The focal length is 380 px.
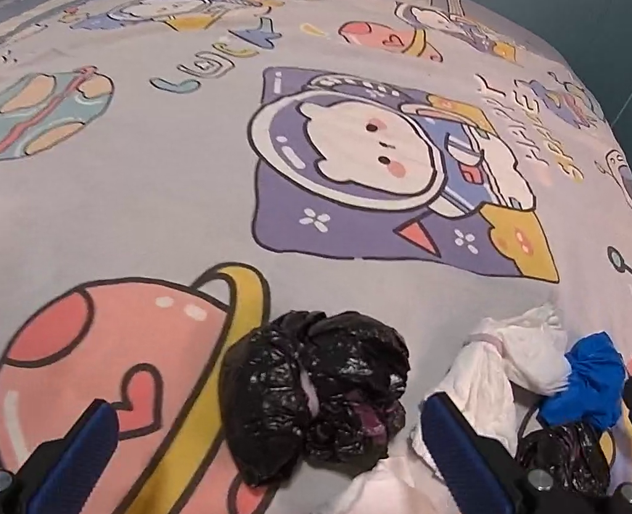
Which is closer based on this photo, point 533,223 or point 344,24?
point 533,223

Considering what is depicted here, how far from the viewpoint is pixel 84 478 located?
7.2 cm

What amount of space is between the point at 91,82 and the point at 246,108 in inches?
6.79

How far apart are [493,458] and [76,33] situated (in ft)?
2.012

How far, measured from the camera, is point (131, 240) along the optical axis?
0.204 m

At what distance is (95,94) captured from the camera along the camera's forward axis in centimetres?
29.5

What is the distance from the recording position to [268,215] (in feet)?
0.773

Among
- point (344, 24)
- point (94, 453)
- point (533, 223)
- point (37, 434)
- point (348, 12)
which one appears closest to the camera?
point (94, 453)

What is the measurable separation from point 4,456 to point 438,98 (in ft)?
1.582

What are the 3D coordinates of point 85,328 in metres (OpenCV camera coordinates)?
(-0.117, 0.035, 0.165)

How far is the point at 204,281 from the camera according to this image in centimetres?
19.8

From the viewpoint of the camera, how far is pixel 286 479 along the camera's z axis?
143 millimetres

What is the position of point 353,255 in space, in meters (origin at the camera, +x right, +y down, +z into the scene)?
(0.023, -0.001, 0.229)

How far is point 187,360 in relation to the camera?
16.8 cm

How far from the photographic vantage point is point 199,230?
21.8 cm

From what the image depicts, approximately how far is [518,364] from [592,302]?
0.149 m

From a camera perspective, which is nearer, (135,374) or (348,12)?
(135,374)

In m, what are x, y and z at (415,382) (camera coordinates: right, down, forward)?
(0.053, 0.064, 0.186)

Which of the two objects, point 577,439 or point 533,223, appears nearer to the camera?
point 577,439

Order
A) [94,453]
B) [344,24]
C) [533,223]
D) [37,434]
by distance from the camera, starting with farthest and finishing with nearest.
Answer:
[344,24] > [533,223] > [37,434] > [94,453]

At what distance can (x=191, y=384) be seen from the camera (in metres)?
0.161

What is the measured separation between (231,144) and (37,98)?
8.96 inches

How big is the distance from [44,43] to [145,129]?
0.330 meters
